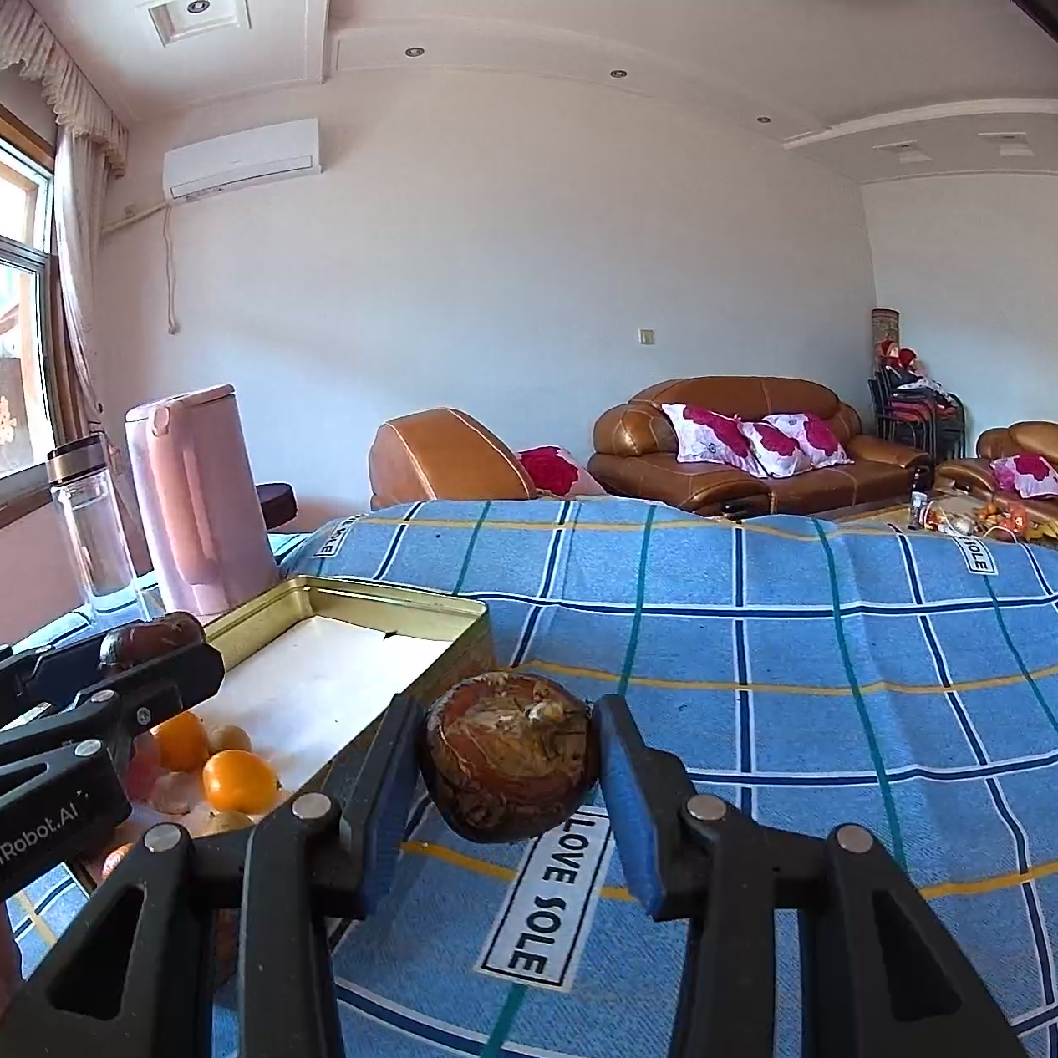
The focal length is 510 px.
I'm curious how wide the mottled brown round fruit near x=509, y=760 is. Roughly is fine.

4cm

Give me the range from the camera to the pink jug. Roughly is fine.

42cm

